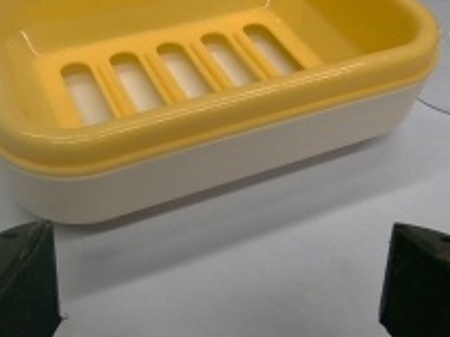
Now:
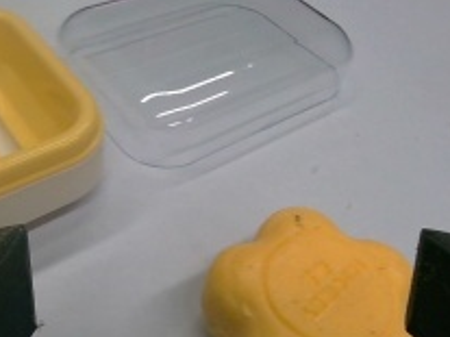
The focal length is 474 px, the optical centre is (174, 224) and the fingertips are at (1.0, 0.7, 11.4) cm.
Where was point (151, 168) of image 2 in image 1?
[447, 115]
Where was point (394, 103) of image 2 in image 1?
out of view
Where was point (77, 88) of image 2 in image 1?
[408, 1]
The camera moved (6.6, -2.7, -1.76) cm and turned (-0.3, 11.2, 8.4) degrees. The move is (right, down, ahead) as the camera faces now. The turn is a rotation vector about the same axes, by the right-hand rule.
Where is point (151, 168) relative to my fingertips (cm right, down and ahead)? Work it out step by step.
In image 1: (447, 115)
Lens distortion: small
With the camera's turn undone = (447, 115) rotated by (0.3, -11.2, -8.4) degrees = (319, 92)
Disparity in x = 319 - 151 = 168 px
Pixels from centre = 319 - 174 = 145 px
Depth = (focal length × move right - pixels from centre × move ahead) / disparity = (474 × 6.6 - 145 × (-1.76)) / 168 = (3128.4 - (-255.2)) / 168 = 3383.6 / 168 = 20.1 cm
Right of the camera = (x - centre x) × depth / focal length = (151 - 174) × 20.1 / 474 = -1.0 cm
Down from the camera = (y - centre y) × depth / focal length = (168 - 224) × 20.1 / 474 = -2.4 cm
From the fingertips = (right, down, depth) - fingertips = (-1.0, -2.4, 20.1) - (1.0, 0.7, 11.4) = (-2.0, -3.1, 8.7) cm
Would the fingertips close on that exact spot? no
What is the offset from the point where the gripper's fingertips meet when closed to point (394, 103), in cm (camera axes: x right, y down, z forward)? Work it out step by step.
In image 1: out of view, so can't triangulate
Depth ≈ 24.1 cm
Right of the camera = (x - centre x) × depth / focal length = (394 - 174) × 24.1 / 474 = 11.2 cm
Down from the camera = (y - centre y) × depth / focal length = (103 - 224) × 24.1 / 474 = -6.2 cm
From the fingertips = (right, down, depth) - fingertips = (11.2, -6.2, 24.1) - (1.0, 0.7, 11.4) = (10.2, -6.9, 12.7) cm
Would the fingertips close on that exact spot? no
